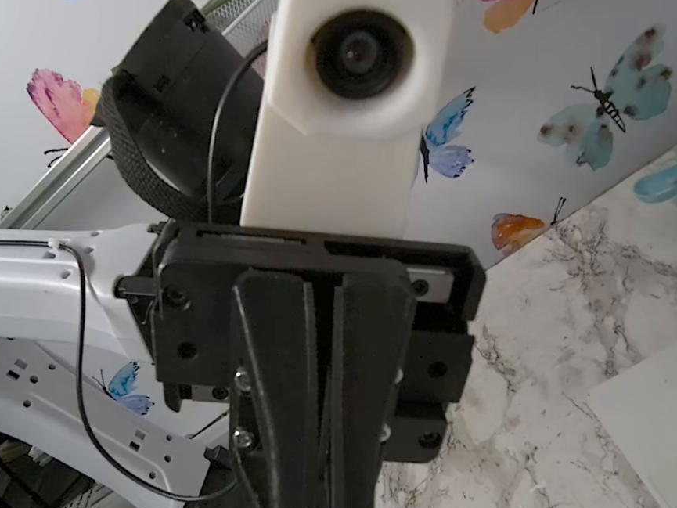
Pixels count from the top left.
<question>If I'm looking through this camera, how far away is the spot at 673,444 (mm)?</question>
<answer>Roughly 376 mm from the viewpoint.</answer>
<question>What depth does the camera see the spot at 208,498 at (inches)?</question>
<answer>It's roughly 15.9 in from the lens.</answer>
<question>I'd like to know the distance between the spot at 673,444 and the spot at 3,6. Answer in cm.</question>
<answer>Roughly 70.7 cm.</answer>
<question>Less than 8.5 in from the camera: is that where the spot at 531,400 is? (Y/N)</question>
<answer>N</answer>
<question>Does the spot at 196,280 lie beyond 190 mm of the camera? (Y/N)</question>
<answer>N</answer>
